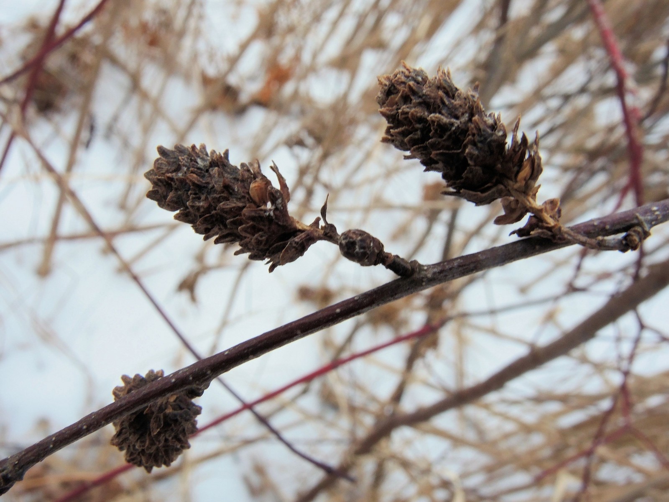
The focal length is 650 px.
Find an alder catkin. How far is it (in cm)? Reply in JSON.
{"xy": [458, 139], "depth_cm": 8.2}
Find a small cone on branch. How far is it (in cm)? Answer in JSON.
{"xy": [231, 203], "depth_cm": 8.2}
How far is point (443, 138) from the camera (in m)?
0.082
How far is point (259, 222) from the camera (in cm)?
8.3
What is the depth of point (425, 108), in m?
0.081
